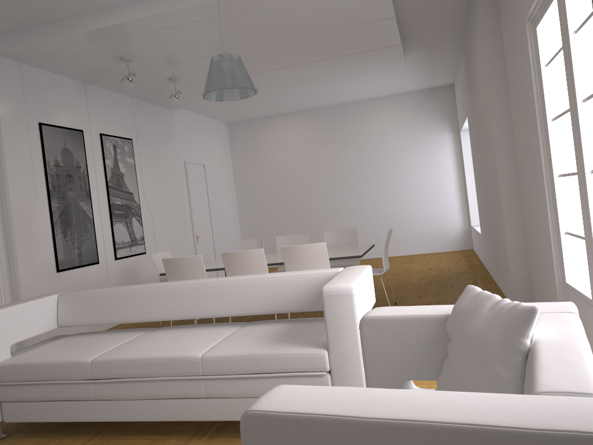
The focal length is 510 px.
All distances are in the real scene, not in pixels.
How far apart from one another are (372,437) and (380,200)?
34.2 ft

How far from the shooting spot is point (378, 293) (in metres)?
7.06

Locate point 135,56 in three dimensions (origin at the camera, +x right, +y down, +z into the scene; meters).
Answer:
(-1.92, -1.85, 6.13)

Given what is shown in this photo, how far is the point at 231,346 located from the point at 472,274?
5.57 meters

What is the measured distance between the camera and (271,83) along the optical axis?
818 centimetres

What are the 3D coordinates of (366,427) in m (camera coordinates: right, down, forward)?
(0.15, 0.45, 1.07)

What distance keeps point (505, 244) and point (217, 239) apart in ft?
22.1

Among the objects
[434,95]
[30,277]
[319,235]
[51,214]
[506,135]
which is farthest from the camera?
[319,235]

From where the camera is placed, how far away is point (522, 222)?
5.23 metres

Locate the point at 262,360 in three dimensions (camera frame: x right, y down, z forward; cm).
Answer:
(-19, 83, 286)

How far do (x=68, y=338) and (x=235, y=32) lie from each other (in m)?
3.64

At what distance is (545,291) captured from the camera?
4495 millimetres

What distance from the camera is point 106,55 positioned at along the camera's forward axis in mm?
5970

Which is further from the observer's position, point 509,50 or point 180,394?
point 509,50

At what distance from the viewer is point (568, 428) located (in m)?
0.92

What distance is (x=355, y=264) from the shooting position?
6.70 m

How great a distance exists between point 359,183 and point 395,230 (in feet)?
4.29

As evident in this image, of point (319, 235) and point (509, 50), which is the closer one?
point (509, 50)

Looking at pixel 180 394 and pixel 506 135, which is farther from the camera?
pixel 506 135

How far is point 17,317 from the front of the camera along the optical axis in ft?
11.8

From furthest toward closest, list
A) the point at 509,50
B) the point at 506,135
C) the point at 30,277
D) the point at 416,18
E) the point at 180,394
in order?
1. the point at 416,18
2. the point at 30,277
3. the point at 506,135
4. the point at 509,50
5. the point at 180,394

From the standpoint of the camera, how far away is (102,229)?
6.97 m

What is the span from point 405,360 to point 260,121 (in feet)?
34.2
